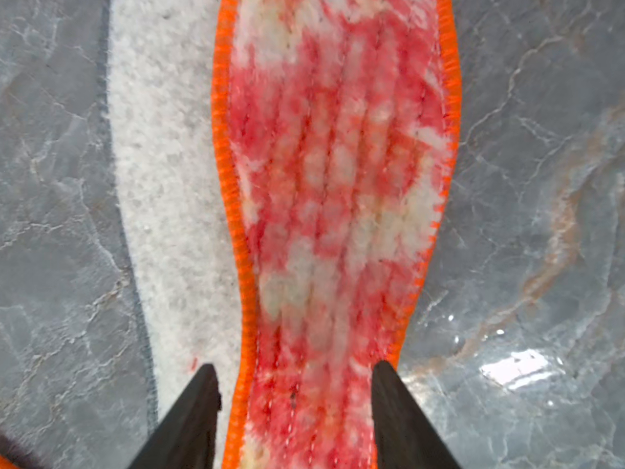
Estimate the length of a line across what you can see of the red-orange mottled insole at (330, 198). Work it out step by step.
Real span ≈ 7.1 cm
Edges: (224, 198), (445, 198)
Apparent span = 445 - 224 = 221 px
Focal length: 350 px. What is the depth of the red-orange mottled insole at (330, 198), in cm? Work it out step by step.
Depth = focal length × real span / apparent span = 350 × 7.1 / 221 = 11.2 cm
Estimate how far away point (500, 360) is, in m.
0.108
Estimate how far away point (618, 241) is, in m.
0.099
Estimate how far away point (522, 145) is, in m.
0.103
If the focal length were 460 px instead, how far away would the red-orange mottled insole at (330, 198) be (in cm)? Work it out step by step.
Depth = focal length × real span / apparent span = 460 × 7.1 / 221 = 14.8 cm
